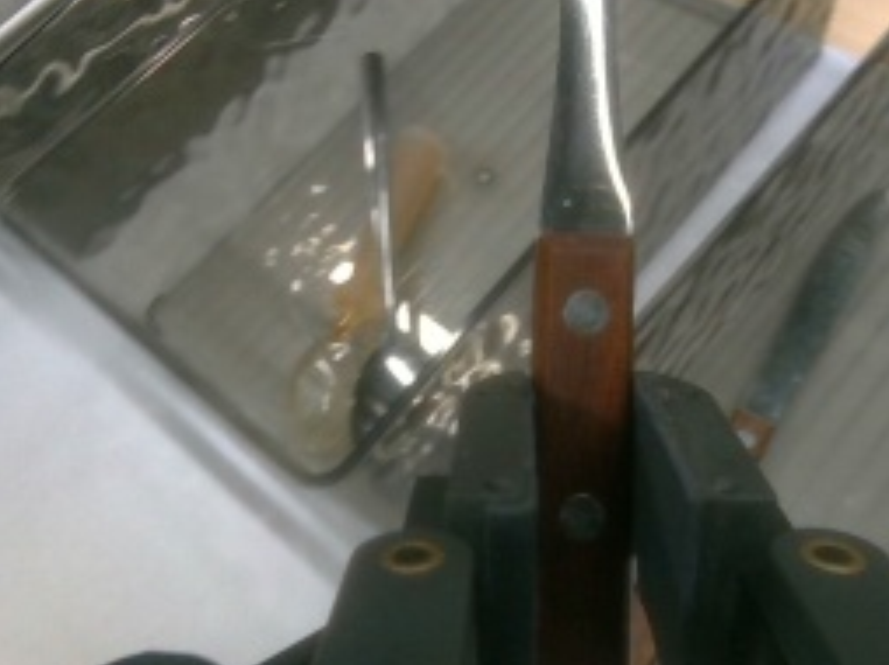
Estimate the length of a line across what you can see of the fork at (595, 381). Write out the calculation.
Physical size: about 1.1 cm
Endpoints: (534, 381), (632, 382)
Size in pixels = sqrt((632 - 534)^2 + (382 - 381)^2) = 98 px
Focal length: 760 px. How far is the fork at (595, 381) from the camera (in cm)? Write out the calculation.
Depth = focal length * physical size / size in pixels = 760 * 1.1 / 98 = 8.5 cm
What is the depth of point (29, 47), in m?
0.259
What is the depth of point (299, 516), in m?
0.257
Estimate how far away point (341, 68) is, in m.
0.310
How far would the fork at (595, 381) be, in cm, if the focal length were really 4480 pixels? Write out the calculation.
Depth = focal length * physical size / size in pixels = 4480 * 1.1 / 98 = 50.3 cm
